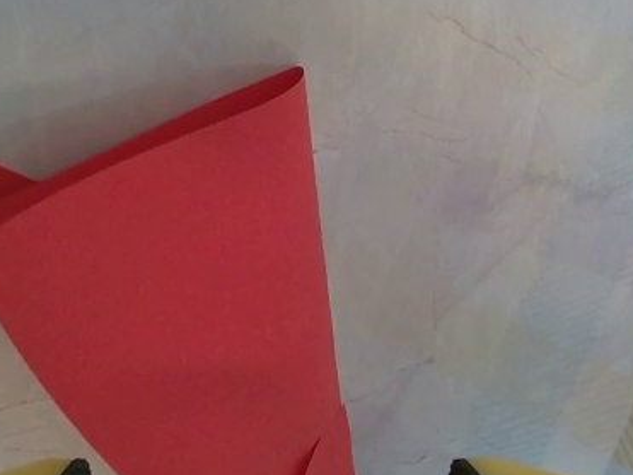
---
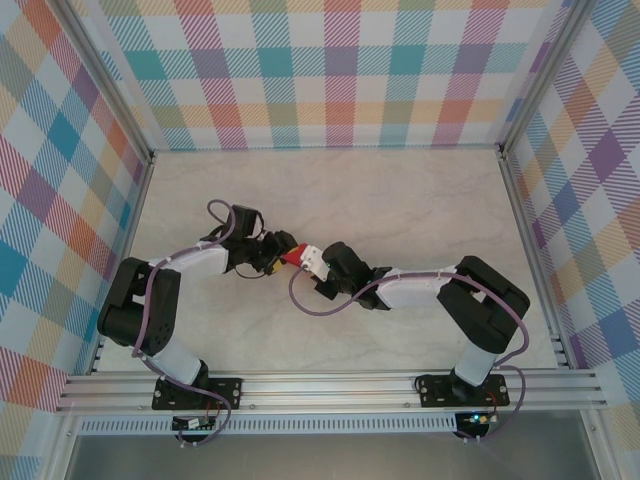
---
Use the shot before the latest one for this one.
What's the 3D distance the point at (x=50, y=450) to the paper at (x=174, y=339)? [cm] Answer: 3.3 centimeters
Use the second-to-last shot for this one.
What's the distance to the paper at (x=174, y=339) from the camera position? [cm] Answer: 14.0 centimeters
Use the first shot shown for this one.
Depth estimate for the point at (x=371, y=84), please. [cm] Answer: 17.2 centimeters
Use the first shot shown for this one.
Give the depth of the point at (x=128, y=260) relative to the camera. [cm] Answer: 12.5 centimeters
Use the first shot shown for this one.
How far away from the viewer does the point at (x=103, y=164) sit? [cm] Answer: 11.5 centimeters
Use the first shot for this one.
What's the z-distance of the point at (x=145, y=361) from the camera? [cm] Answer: 13.7 centimeters
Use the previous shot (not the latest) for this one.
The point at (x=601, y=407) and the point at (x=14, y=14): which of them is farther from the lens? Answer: The point at (x=601, y=407)
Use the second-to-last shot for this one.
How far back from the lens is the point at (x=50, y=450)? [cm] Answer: 13.1 centimeters
